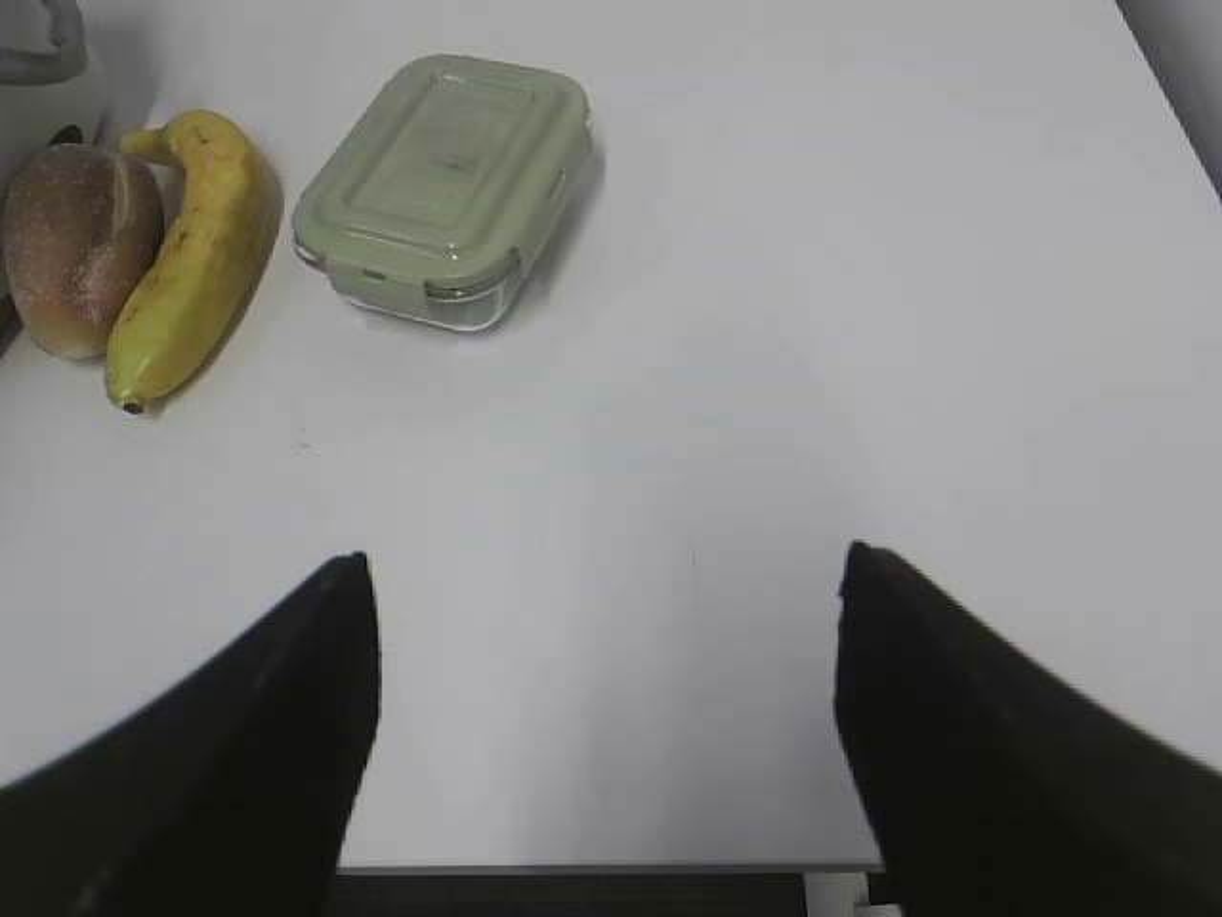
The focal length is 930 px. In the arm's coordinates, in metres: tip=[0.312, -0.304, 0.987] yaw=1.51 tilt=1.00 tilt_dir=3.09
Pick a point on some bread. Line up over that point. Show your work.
Bread: pixel (83, 228)
Going straight down, the gripper lands at: (615, 871)
Gap right in the image: about -0.224 m
Gap up in the image: about 0.254 m
Image right, in the arm's axes = (cos(yaw), sin(yaw)) = (cos(1.51), sin(1.51)) = (0.061, 0.998)
Image up, in the arm's axes = (-sin(yaw), cos(yaw)) = (-0.998, 0.061)
Move = gap right * image right + gap up * image up = -0.224 * (0.061, 0.998) + 0.254 * (-0.998, 0.061) = (-0.267, -0.208) m
Goal = tip + move = (0.312, -0.304) + (-0.267, -0.208) = (0.045, -0.512) m
Length of the move = sqrt((-0.267)^2 + (-0.208)^2) = 0.338 m
Already lined up (within 0.02 m)? 0.338 >= 0.02, so no
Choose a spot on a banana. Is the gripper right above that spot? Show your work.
Banana: pixel (176, 316)
Going straight down, the gripper lands at: (615, 871)
Gap right in the image: about -0.184 m
Gap up in the image: about 0.219 m
Image right, in the arm's axes = (cos(yaw), sin(yaw)) = (cos(1.51), sin(1.51)) = (0.061, 0.998)
Image up, in the arm's axes = (-sin(yaw), cos(yaw)) = (-0.998, 0.061)
Move = gap right * image right + gap up * image up = -0.184 * (0.061, 0.998) + 0.219 * (-0.998, 0.061) = (-0.230, -0.170) m
Goal = tip + move = (0.312, -0.304) + (-0.230, -0.170) = (0.082, -0.474) m
Length of the move = sqrt((-0.230)^2 + (-0.170)^2) = 0.286 m
Lined up (within 0.02 m)? 0.286 >= 0.02, so no
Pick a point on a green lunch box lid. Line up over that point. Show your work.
Green lunch box lid: pixel (443, 191)
Going straight down, the gripper lands at: (615, 871)
Gap right in the image: about -0.067 m
Gap up in the image: about 0.258 m
Image right, in the arm's axes = (cos(yaw), sin(yaw)) = (cos(1.51), sin(1.51)) = (0.061, 0.998)
Image up, in the arm's axes = (-sin(yaw), cos(yaw)) = (-0.998, 0.061)
Move = gap right * image right + gap up * image up = -0.067 * (0.061, 0.998) + 0.258 * (-0.998, 0.061) = (-0.262, -0.051) m
Goal = tip + move = (0.312, -0.304) + (-0.262, -0.051) = (0.050, -0.355) m
Length of the move = sqrt((-0.262)^2 + (-0.051)^2) = 0.267 m
Already lined up (within 0.02 m)? 0.267 >= 0.02, so no
